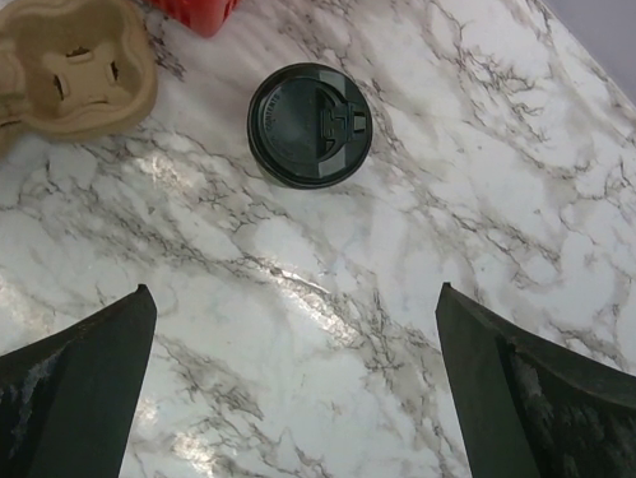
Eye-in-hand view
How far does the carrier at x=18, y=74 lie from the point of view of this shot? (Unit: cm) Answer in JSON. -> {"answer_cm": 35.6}
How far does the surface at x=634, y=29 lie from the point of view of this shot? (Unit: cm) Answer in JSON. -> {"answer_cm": 48.0}
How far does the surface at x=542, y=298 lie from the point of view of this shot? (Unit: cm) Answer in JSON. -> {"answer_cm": 50.9}
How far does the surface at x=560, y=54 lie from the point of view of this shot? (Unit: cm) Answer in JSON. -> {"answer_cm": 52.3}
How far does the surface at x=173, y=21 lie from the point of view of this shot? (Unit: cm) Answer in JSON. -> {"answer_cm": 44.1}
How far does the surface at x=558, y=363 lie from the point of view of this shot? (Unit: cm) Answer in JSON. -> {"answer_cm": 8.9}
